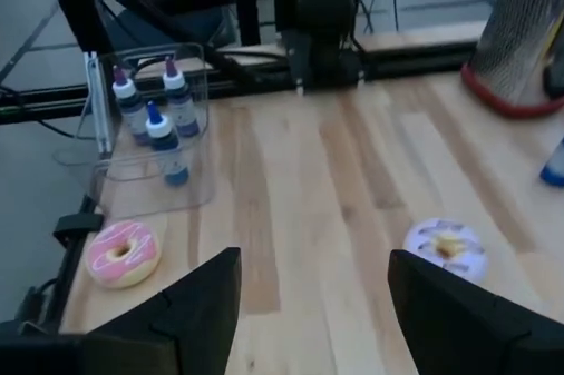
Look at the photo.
Query: find the forward offset of the donut near (124, 248) from the fingertips along the gripper's axis
Report lengths in mm. Number only.
Result: 269
Query: Compute the lateral displacement of the donut near (124, 248) from the center of the fingertips. Report lengths in mm. Number only. Count left as positive.
Result: 190
